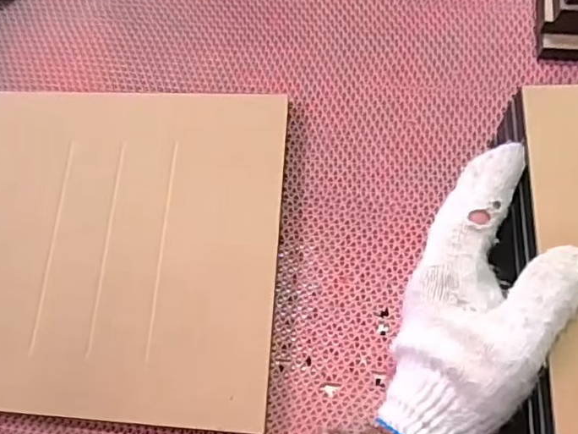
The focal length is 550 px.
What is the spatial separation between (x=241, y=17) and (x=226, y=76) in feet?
0.182

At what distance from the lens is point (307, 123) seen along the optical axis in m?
0.432

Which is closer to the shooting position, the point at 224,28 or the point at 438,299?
the point at 438,299

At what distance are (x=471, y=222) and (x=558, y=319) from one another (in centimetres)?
6.7

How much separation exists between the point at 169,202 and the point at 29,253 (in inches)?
4.15

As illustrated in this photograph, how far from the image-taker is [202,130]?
411 millimetres

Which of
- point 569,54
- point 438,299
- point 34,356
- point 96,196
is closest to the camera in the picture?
point 438,299

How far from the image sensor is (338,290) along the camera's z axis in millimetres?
380

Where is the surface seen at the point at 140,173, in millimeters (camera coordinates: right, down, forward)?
(-110, -30, 401)

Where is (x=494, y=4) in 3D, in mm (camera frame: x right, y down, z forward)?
(156, -161, 468)

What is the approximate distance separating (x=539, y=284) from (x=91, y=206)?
290 millimetres

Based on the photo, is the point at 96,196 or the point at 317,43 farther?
the point at 317,43

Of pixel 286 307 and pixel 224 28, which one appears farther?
pixel 224 28

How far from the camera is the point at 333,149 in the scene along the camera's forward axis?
42.4 centimetres

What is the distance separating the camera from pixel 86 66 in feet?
1.535

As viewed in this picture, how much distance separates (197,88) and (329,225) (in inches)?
6.20

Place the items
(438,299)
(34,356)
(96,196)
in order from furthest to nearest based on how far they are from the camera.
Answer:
(96,196)
(34,356)
(438,299)

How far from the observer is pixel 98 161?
16.05 inches

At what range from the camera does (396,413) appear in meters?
0.297

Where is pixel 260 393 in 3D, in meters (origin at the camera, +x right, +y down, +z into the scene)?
(-0.019, 0.112, 0.339)

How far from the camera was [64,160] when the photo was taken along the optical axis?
0.408 m

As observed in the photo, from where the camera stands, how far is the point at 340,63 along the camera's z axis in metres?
0.455

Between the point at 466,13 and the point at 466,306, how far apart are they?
26.9 cm
